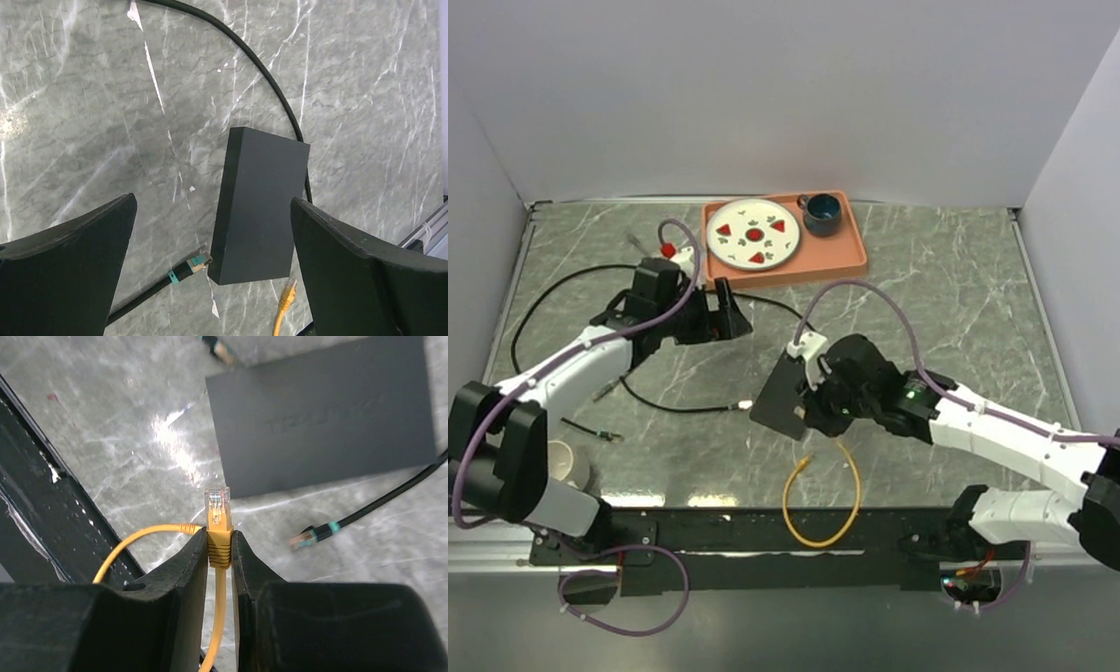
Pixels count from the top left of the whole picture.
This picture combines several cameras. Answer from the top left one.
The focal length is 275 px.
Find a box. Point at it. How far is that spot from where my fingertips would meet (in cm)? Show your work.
Where the fingertips would meet: at (212, 202), depth ≈ 14.9 cm
Box: at (259, 203), depth ≈ 28.7 cm
Forward = object depth − fingertip depth = 28.7 − 14.9 = 13.8 cm
Right of the fingertips ≈ 4.4 cm
Down from the fingertips ≈ 1.7 cm
Distance = √(forward² + right² + down²) = √(13.8² + 4.4² + 1.7²) = 14.6 cm
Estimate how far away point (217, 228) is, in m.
0.283
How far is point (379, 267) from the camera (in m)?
0.064
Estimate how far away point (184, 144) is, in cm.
26.2
